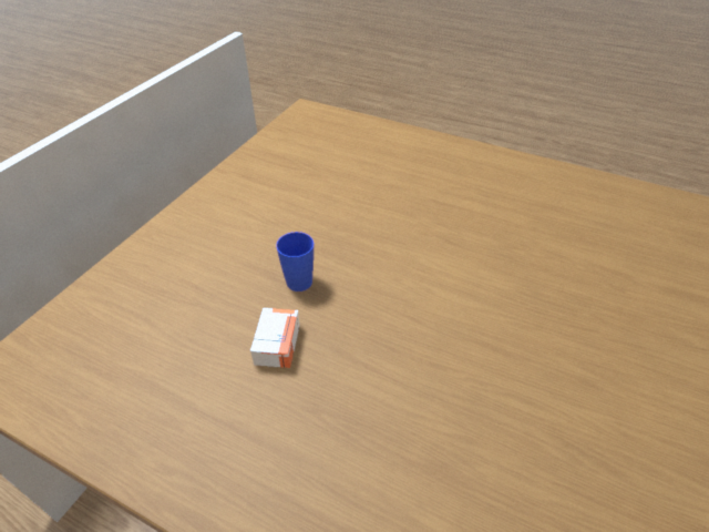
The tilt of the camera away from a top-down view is 45 deg.
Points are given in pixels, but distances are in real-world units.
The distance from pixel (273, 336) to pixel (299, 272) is 112 mm.
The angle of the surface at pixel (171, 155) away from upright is 0 deg.
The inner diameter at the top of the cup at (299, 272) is 53 mm.
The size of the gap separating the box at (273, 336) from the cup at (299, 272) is 61 mm.
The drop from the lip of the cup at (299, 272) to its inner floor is 72 mm.
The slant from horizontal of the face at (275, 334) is 0 deg.
